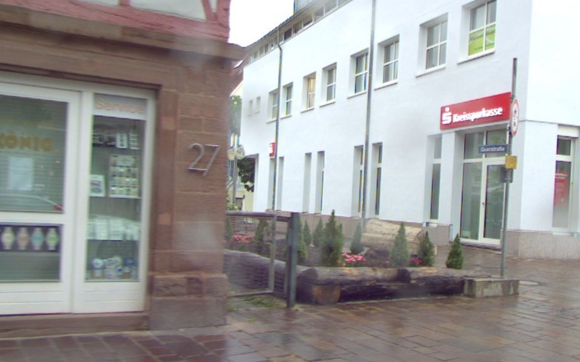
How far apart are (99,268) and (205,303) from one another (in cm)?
113

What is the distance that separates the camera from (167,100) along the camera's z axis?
618 cm

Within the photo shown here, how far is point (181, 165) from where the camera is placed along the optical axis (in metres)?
6.26

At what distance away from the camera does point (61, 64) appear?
18.7 feet

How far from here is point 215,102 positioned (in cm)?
644

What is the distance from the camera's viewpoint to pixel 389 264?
349 inches

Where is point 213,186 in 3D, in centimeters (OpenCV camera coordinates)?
(-80, 6, 640)

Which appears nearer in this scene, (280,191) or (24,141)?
(24,141)

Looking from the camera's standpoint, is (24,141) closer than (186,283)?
Yes

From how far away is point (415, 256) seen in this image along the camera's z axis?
10764 millimetres

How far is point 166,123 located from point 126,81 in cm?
55

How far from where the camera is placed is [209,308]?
6.35m

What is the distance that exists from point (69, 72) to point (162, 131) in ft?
3.33

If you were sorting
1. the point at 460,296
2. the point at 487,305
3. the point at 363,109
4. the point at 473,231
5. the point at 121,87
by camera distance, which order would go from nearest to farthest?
the point at 121,87
the point at 487,305
the point at 460,296
the point at 473,231
the point at 363,109

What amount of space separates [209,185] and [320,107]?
20518 millimetres

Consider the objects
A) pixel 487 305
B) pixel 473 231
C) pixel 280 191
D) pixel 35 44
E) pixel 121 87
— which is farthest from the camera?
pixel 280 191

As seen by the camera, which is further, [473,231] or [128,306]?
[473,231]

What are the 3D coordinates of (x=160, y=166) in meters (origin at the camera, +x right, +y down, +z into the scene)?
(-1.30, -0.14, 6.15)

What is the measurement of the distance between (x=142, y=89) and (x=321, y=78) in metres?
21.2

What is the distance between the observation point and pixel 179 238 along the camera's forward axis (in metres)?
6.25

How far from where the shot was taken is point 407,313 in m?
7.27

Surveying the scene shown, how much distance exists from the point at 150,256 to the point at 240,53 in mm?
2250

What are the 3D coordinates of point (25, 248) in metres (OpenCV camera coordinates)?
(-2.49, 0.61, 5.69)
